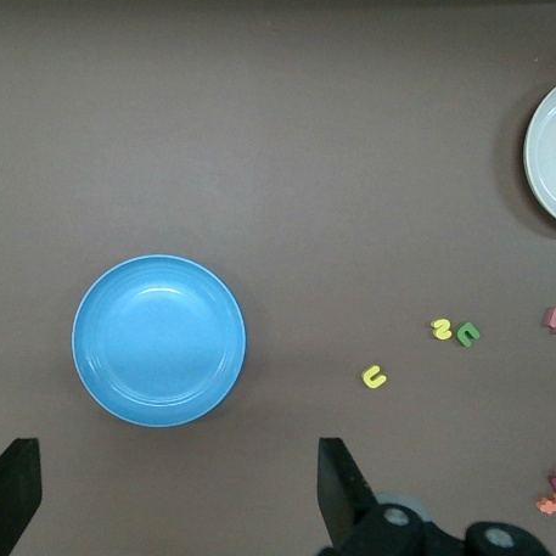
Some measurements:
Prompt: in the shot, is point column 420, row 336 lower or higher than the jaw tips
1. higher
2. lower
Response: 1.

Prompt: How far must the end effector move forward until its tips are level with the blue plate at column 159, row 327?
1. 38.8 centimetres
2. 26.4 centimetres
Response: 1.

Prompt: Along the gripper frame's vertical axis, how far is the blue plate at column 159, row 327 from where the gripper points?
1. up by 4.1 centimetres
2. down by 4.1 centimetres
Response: 2.

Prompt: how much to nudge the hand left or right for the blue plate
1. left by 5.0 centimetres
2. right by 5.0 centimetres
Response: 1.

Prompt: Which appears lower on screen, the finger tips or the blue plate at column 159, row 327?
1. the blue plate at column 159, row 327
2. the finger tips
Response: 2.

